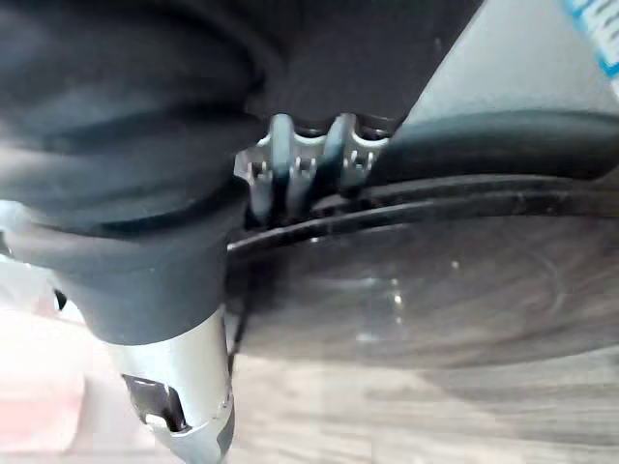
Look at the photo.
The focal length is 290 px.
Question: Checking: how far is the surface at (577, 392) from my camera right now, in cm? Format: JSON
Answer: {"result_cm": 15.1}

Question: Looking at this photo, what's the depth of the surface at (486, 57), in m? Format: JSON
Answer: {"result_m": 0.093}

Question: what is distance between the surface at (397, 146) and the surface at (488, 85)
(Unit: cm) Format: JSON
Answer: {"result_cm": 3.4}

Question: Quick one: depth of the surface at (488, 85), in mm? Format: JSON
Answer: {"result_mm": 99}

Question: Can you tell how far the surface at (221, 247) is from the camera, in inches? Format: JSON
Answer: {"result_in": 3.1}

